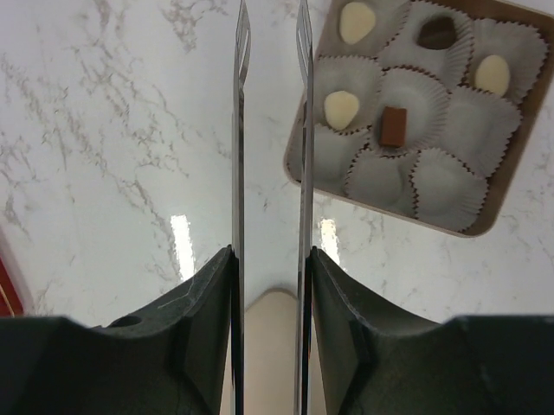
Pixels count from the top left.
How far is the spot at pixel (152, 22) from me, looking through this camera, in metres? 0.331
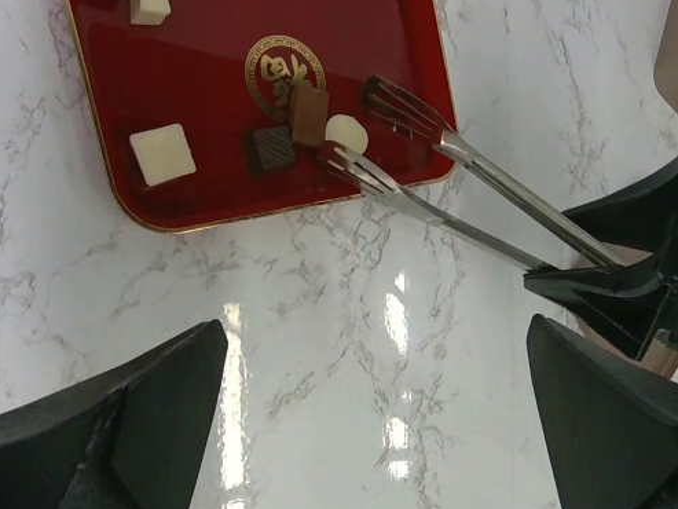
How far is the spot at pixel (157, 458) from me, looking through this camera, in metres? 0.107
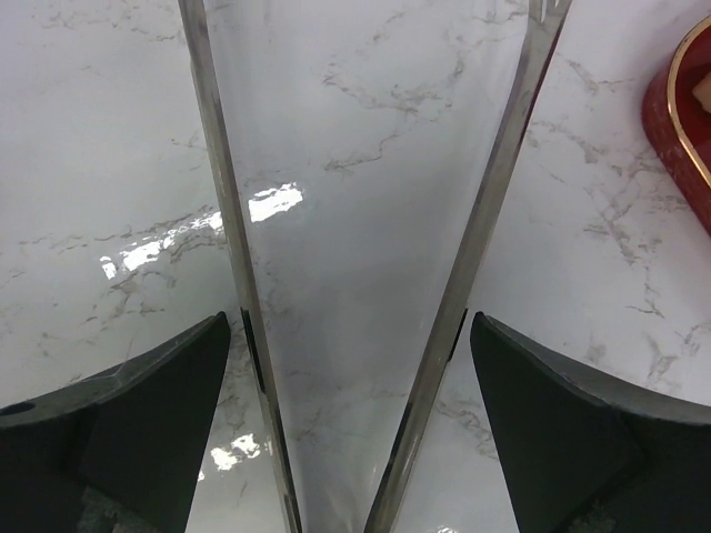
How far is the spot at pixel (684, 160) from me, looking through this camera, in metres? 0.155
